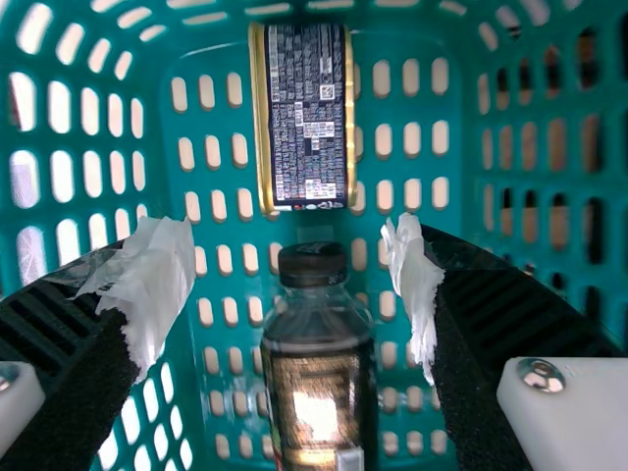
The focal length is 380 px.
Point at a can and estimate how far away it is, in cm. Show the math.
Pixel: (301, 64)
Opposite edges: (299, 25), (310, 209)
Span in pixels = √((310 − 299)² + (209 − 25)²) = 184 px
Actual span ≈ 9.0 cm
Distance = focal length × actual span / span in pixels = 380 × 9.0 / 184 = 18.6 cm
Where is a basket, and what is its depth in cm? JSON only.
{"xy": [492, 102], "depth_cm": 20.7}
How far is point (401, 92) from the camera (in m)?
0.231
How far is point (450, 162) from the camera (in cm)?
23.9
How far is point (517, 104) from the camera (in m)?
0.185
